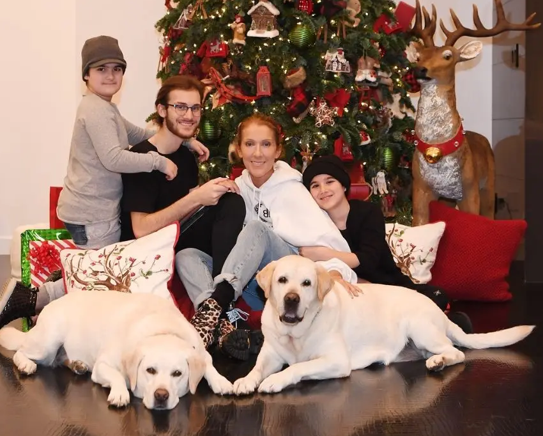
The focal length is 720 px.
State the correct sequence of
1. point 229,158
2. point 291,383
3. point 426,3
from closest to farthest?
1. point 291,383
2. point 229,158
3. point 426,3

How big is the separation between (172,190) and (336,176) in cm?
87

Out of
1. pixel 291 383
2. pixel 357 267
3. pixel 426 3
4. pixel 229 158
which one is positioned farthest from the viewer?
pixel 426 3

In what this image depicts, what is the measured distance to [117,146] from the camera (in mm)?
3541

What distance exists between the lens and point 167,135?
3794 millimetres

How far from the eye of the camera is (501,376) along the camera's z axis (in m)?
2.90

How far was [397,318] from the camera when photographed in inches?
120

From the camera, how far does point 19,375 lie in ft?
9.64

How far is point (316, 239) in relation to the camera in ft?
11.7

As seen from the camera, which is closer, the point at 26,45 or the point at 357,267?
the point at 357,267

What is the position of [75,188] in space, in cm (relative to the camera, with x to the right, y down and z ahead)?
(-101, -15, 370)

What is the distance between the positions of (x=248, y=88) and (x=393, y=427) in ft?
11.0

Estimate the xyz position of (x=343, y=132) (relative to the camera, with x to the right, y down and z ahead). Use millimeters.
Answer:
(503, -601, 5009)

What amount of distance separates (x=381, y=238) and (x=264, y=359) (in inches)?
42.8

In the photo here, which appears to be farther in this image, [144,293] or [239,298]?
[239,298]

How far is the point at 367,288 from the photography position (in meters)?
3.13

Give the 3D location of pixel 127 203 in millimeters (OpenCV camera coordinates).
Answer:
(-740, -74, 3678)

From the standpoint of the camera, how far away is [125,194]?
3.70m

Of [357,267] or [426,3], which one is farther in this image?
[426,3]

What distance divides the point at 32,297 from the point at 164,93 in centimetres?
125

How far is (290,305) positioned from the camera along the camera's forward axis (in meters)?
2.75

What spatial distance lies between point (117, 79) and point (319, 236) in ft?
4.38

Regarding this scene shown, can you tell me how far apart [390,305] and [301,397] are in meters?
0.67
